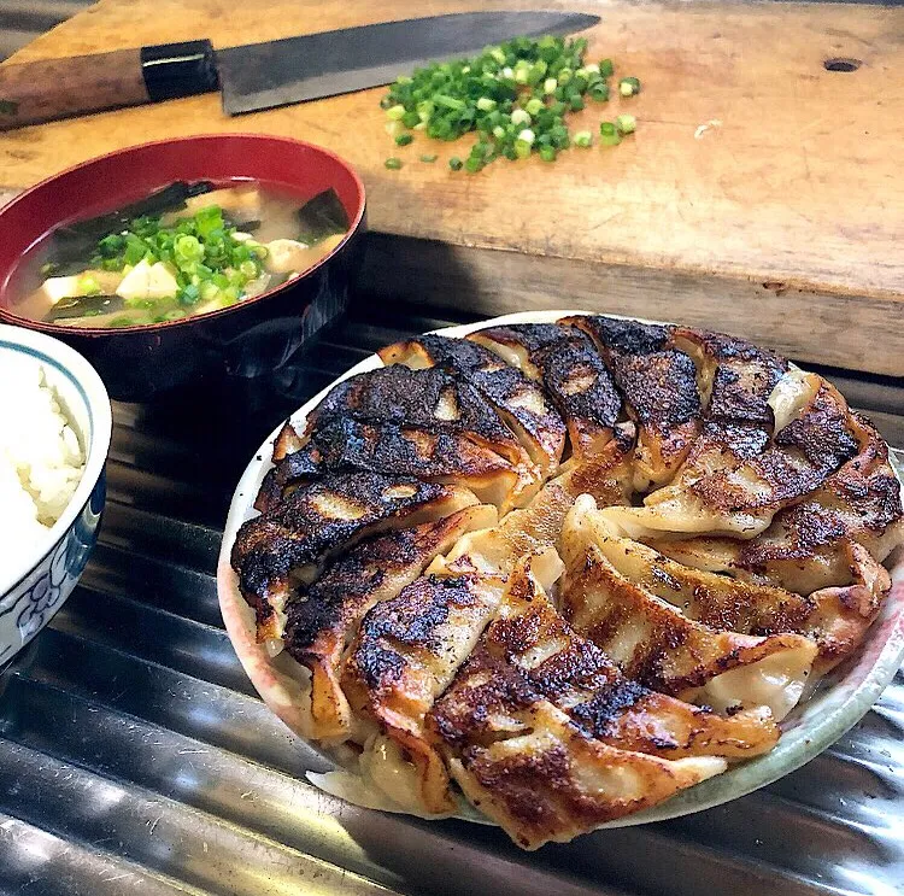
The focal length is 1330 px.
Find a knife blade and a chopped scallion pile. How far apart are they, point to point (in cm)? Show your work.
Knife blade: pixel (368, 54), depth ≈ 57.4 cm
Chopped scallion pile: pixel (505, 101), depth ≈ 53.0 cm
Offset across the image ≈ 6.6 cm
Depth offset = 57.4 - 53.0 = 4.4 cm
Distance = √(offset across the image² + depth offset²) = √(6.6² + 4.4²) = 7.9 cm
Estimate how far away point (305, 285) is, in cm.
40.4
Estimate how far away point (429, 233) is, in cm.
46.8
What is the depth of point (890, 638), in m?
0.319
